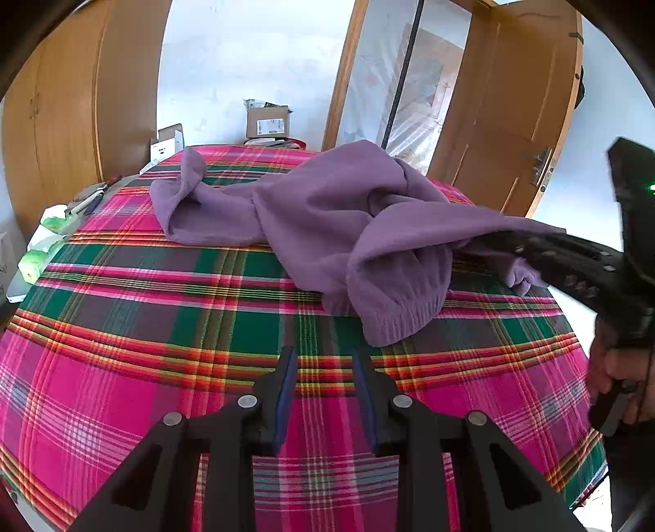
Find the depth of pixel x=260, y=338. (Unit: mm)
Roughly 176 millimeters.
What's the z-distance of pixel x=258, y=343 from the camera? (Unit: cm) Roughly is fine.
Roughly 17 centimeters.
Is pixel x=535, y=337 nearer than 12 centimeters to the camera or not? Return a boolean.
False
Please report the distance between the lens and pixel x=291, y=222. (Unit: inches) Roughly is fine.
Roughly 10 inches.
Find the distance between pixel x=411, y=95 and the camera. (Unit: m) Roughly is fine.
Roughly 1.23 meters.
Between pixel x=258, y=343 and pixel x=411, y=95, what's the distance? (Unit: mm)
Roughly 1798 millimeters.
